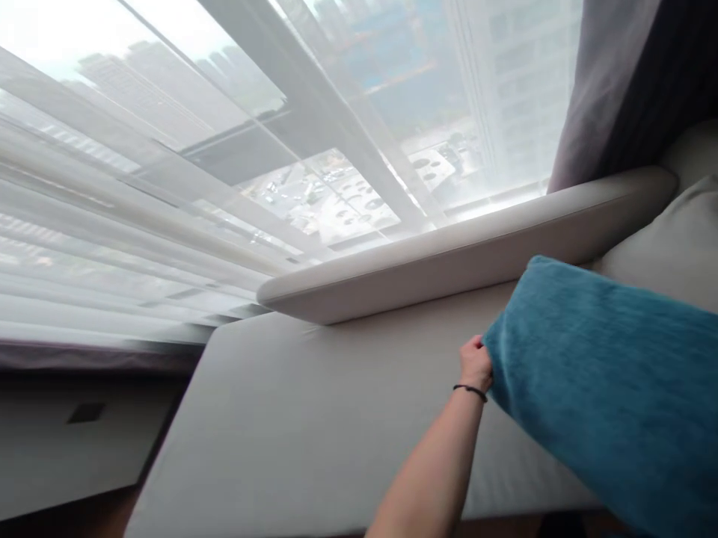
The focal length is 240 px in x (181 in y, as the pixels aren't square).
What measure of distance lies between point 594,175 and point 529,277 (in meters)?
0.416

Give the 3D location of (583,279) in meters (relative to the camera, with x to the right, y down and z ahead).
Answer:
(0.327, 0.021, 0.272)

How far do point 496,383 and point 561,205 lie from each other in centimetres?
54.1

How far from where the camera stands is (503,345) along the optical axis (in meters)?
0.336

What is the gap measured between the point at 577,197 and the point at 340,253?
0.798 metres

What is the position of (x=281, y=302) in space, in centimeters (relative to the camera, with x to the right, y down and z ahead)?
(-22.3, 14.3, 89.6)

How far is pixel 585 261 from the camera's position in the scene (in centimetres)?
56.1

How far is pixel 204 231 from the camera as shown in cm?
82.7

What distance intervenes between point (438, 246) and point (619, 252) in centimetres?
44.0

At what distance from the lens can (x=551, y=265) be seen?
32.7cm

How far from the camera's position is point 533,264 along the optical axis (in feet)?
1.163

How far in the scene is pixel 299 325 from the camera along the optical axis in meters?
1.073

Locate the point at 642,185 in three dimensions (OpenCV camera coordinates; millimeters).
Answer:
(669, -277, 389)

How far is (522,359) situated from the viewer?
29.8 cm

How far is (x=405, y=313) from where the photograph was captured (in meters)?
0.865

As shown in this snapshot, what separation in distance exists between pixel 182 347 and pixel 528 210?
1.993 meters

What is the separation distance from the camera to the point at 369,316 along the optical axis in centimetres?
92.7
